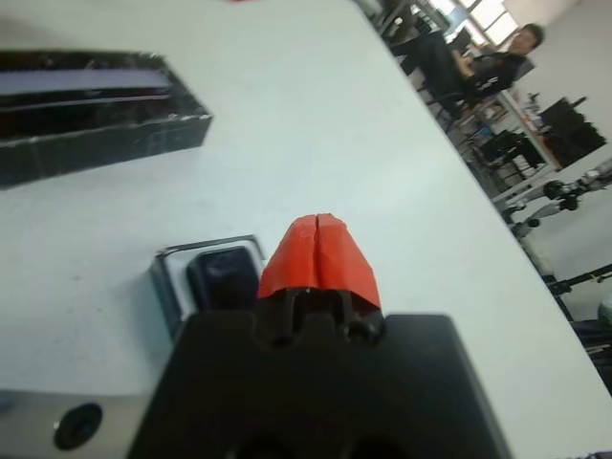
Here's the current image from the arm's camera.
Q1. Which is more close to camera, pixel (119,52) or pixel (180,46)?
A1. pixel (119,52)

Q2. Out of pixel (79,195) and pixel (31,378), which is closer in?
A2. pixel (31,378)

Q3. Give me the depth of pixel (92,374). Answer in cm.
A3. ~10.0 cm

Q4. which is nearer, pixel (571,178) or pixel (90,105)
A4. pixel (90,105)

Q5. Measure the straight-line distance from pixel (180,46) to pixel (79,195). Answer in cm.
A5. ~16.1 cm

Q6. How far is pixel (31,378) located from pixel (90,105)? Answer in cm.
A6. ~11.2 cm

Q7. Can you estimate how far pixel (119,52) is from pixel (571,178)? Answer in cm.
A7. ~342.5 cm

